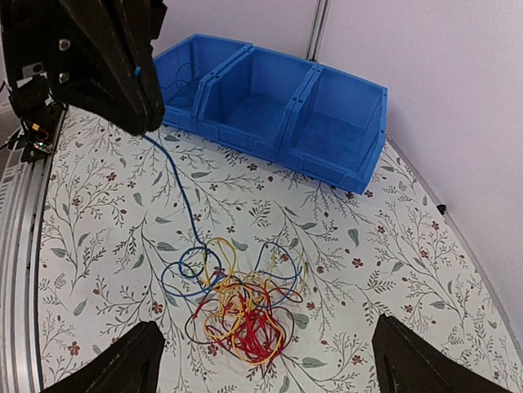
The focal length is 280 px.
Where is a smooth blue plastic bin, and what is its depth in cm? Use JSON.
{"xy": [333, 142], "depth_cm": 54.6}
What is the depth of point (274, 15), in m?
0.69
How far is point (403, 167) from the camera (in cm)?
53.3
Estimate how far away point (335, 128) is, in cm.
57.5
